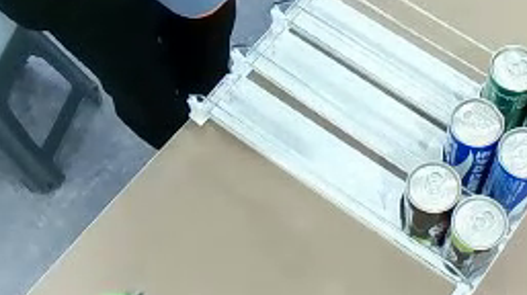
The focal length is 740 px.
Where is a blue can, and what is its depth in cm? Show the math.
Position in the image: (478, 123)
Edge pixels: (448, 136), (494, 151)
Apparent span = sqrt((494 - 448)^2 + (151 - 136)^2) = 48 px
Real span ≈ 4.6 cm
Distance = focal length * real span / apparent span = 740 * 4.6 / 48 = 70.9 cm
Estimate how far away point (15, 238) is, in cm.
169.9
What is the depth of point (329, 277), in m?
0.759
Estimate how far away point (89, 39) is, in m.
1.034
